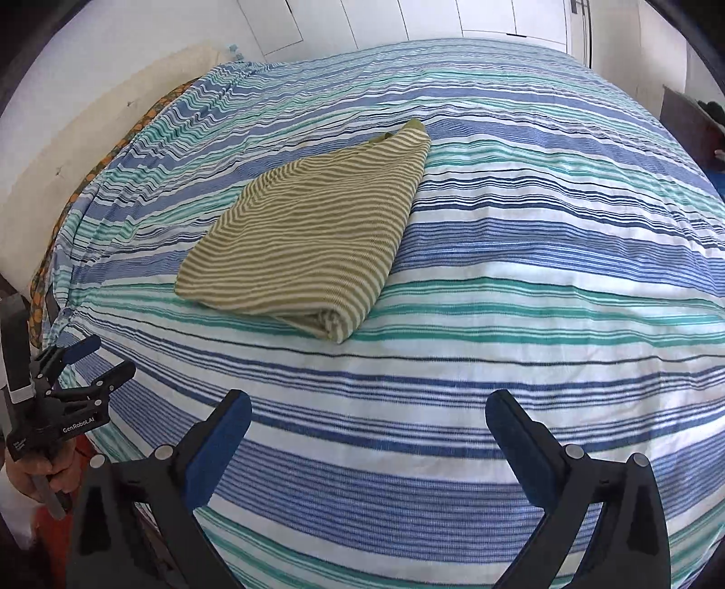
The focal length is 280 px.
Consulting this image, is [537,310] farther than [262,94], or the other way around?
[262,94]

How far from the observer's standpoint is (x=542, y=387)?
0.492ft

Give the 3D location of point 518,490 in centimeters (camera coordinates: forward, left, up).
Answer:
(12.3, -8.7, -10.6)

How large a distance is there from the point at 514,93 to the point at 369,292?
22.09 inches

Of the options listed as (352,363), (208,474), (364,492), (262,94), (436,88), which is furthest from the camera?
(262,94)

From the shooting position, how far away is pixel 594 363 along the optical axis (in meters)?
0.146

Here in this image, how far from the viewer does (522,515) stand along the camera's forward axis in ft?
0.371

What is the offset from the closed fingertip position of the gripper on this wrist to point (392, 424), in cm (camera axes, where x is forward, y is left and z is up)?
(3.3, -1.2, -3.4)

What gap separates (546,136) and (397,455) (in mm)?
435

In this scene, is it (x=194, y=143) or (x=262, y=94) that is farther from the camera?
(x=262, y=94)

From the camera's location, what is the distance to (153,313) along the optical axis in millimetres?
270

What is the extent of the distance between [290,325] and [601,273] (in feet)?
0.850

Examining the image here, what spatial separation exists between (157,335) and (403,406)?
27.7 cm

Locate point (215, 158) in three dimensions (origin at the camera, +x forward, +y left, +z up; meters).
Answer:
(0.496, 0.352, 0.345)

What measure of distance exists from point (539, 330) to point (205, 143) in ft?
2.899

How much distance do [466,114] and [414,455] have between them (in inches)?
18.18

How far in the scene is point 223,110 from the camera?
2.388 feet

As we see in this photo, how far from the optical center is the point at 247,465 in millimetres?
166

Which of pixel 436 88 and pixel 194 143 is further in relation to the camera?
pixel 194 143

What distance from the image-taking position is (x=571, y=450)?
0.060 m

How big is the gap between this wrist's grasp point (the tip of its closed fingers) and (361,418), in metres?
0.051

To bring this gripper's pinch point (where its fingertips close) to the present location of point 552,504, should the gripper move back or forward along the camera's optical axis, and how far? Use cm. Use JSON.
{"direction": "back", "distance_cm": 8.0}

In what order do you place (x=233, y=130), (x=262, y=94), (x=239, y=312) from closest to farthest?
(x=239, y=312) < (x=233, y=130) < (x=262, y=94)

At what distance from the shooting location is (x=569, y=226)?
196 millimetres

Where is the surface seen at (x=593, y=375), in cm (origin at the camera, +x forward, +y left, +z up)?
(14.2, -15.2, -4.5)

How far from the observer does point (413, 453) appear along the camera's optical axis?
0.151m

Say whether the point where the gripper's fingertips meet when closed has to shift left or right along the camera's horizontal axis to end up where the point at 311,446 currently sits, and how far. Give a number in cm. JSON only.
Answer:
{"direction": "left", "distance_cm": 4.0}
